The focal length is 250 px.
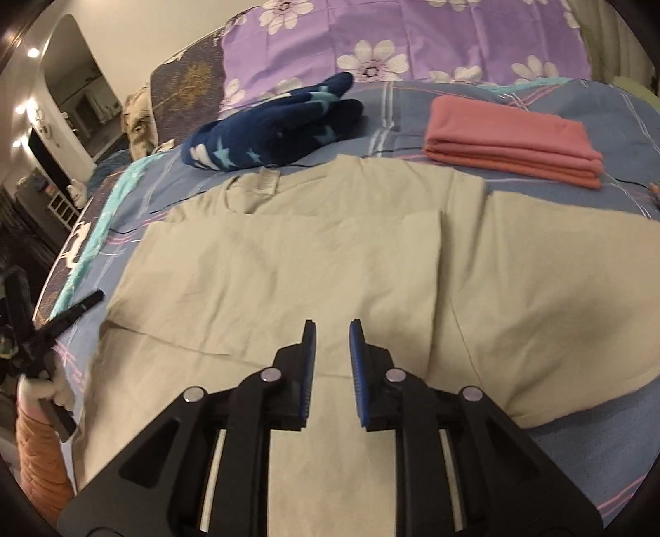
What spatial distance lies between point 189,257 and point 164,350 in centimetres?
11.1

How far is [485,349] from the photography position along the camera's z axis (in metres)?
0.12

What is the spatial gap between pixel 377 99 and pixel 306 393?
0.50 metres

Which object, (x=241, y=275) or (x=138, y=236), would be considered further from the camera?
(x=138, y=236)

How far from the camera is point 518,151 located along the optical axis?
173 mm

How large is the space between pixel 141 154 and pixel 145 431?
1406 millimetres

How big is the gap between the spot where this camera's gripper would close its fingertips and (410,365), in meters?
0.05

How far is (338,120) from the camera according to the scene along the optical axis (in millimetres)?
346

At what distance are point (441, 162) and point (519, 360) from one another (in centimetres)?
19.1

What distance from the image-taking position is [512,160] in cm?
18.1

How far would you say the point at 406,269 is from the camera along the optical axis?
16.8 centimetres

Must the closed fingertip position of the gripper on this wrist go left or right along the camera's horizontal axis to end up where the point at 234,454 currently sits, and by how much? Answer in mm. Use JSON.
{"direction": "left", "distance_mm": 24}

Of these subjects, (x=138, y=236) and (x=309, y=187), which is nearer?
(x=309, y=187)

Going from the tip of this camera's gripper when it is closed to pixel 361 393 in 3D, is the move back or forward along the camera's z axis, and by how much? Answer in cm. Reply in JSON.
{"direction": "back", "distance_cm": 5.5}

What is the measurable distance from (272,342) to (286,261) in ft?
0.23

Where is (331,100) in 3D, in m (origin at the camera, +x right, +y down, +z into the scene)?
(0.001, -0.237, 0.319)

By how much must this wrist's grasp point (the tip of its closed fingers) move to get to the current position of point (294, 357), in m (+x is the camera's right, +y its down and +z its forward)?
(-0.015, 0.000, -0.037)

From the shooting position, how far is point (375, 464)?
107mm

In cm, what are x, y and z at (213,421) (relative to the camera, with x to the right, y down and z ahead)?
(-3.7, 5.0, 6.3)

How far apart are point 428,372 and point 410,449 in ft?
0.29

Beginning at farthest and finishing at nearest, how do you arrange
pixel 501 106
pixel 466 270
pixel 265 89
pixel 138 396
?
pixel 265 89 → pixel 501 106 → pixel 138 396 → pixel 466 270

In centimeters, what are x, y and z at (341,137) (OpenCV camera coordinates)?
(1.7, -18.9, 35.4)

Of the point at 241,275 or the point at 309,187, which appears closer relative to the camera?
the point at 241,275

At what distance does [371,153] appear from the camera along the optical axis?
0.911 feet

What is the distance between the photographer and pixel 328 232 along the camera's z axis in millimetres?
216

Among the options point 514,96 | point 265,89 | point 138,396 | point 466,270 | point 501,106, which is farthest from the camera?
point 265,89

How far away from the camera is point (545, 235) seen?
13.4 cm
